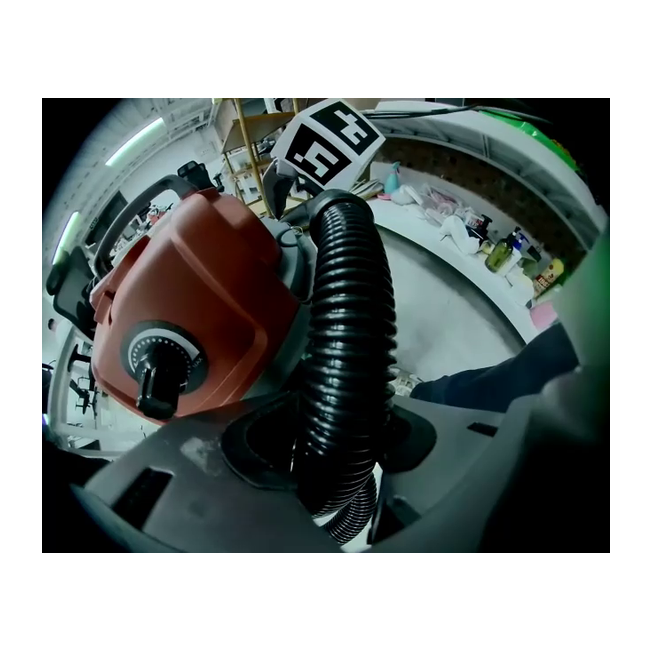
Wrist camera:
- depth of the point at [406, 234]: 42.4 centimeters
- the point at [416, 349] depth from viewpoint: 40.6 centimeters
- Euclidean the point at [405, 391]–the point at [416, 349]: 18.4 centimeters
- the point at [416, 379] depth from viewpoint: 31.6 centimeters
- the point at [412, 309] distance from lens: 46.3 centimeters
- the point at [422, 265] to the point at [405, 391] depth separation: 25.3 centimeters
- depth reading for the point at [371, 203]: 50.6 centimeters
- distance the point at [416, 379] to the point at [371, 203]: 76.3 centimeters
